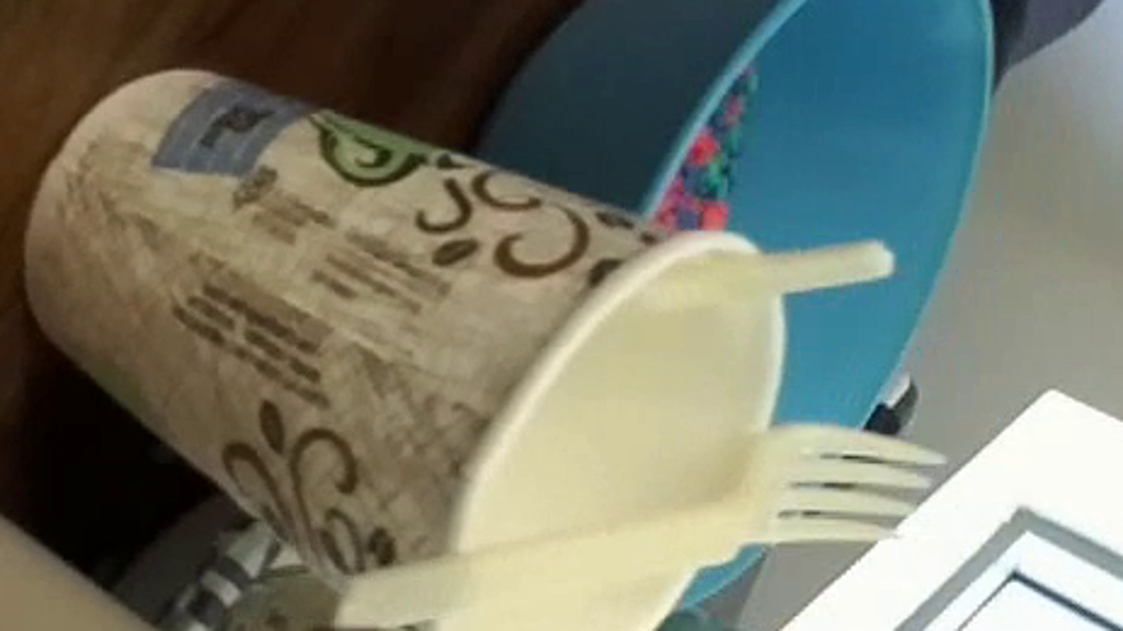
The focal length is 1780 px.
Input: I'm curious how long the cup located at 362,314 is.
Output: 13.3 centimeters
